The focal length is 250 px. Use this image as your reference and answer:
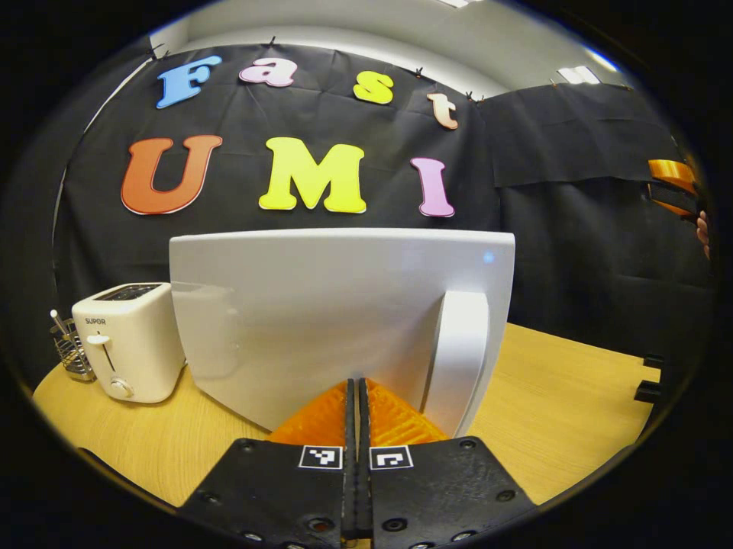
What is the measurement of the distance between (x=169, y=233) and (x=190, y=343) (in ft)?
1.46

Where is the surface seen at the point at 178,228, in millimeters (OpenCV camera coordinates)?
(-480, -137, 478)

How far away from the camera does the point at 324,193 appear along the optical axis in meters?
0.68

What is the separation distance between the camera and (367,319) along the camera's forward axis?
13.9 cm

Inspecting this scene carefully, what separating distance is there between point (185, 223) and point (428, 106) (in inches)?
43.51

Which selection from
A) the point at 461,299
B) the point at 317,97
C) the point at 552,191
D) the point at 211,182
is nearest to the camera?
the point at 461,299

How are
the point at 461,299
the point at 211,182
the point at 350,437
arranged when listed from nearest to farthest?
the point at 350,437
the point at 461,299
the point at 211,182

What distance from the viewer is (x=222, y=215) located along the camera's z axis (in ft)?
1.79

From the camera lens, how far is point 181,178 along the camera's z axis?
1.526ft

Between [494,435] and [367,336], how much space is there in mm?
240

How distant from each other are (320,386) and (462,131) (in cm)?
127.6

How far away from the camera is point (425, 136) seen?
834mm

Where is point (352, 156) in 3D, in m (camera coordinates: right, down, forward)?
(-0.045, -0.439, 0.715)

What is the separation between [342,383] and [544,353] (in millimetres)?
509

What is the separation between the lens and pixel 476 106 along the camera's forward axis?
978 mm

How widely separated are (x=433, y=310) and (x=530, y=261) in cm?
105.8

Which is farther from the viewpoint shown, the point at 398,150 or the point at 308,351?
the point at 398,150

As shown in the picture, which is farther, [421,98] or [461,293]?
[421,98]

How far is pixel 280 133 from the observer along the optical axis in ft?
1.98

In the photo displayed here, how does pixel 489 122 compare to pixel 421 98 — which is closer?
pixel 421 98

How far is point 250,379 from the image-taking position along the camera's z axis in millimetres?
180

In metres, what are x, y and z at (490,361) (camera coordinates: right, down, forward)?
(0.081, 0.063, 0.134)

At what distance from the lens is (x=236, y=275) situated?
0.17 m
